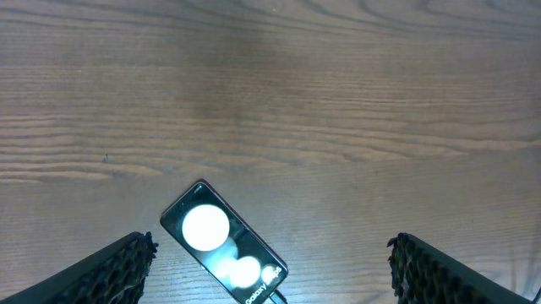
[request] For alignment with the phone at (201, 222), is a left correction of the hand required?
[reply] yes
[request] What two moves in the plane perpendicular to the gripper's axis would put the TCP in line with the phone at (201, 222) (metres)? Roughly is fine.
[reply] left 0.09 m and down 0.15 m
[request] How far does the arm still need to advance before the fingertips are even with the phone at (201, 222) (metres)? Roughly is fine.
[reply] about 0.19 m
